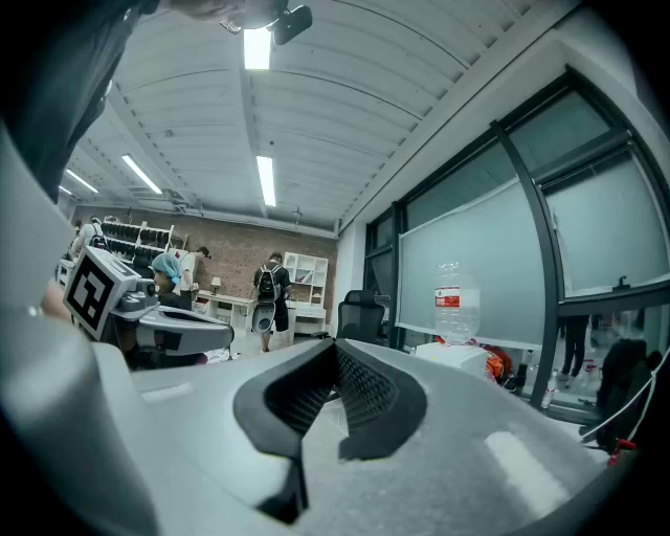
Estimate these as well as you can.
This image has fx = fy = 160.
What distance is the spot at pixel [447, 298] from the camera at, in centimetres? 68.8 cm
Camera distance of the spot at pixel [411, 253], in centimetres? 190.2 cm
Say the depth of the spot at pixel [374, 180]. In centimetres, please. 221.7 cm
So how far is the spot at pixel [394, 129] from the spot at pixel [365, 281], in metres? 2.358 m
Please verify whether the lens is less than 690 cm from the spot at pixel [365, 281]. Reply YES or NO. YES
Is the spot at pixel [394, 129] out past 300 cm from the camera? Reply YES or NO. NO
